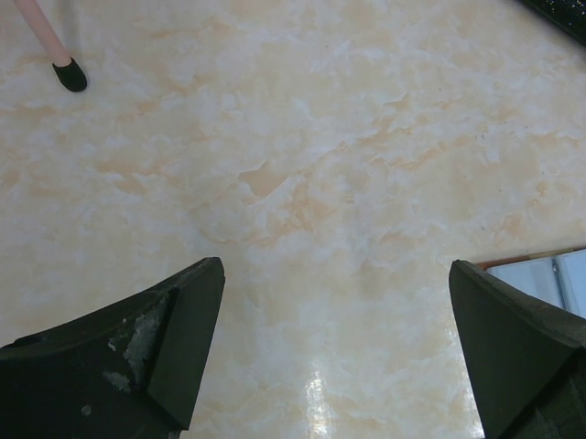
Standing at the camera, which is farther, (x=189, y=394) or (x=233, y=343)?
(x=233, y=343)

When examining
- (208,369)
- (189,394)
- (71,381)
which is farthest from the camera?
(208,369)

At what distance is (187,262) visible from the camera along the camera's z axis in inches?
13.54

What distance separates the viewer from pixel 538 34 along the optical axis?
37.8 cm

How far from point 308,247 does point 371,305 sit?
0.243 feet

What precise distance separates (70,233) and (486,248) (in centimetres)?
36.1

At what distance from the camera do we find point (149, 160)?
35.9 cm

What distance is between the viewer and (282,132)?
0.36 meters

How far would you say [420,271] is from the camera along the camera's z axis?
34.0 cm

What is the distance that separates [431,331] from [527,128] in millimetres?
217

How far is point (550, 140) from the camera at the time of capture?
359 millimetres

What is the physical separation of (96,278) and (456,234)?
311 millimetres

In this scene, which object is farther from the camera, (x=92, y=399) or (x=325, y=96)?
(x=325, y=96)

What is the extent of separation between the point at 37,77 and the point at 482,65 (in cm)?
41.5

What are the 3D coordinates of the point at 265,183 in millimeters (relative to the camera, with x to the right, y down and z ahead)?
(-23, -32, 355)

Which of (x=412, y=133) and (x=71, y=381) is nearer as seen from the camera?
(x=71, y=381)

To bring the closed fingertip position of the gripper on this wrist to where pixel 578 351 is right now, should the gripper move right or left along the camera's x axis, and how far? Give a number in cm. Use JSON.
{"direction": "right", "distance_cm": 3.5}

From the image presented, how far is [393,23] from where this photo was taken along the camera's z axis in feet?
1.25

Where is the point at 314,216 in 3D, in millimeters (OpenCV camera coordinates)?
(20, -3, 349)

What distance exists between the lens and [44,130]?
1.197 ft

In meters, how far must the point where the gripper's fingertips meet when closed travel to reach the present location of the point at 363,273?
0.20

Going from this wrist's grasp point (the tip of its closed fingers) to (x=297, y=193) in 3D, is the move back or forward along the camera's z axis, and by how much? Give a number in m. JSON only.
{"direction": "forward", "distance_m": 0.204}

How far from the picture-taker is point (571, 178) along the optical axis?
352mm

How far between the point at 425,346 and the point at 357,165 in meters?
0.17

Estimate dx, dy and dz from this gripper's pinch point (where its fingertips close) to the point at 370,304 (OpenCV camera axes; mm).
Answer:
(52, 53, 187)

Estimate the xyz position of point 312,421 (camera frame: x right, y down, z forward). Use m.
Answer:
(0.017, 0.164, 0.321)

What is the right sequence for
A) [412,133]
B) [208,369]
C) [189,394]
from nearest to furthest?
[189,394]
[208,369]
[412,133]
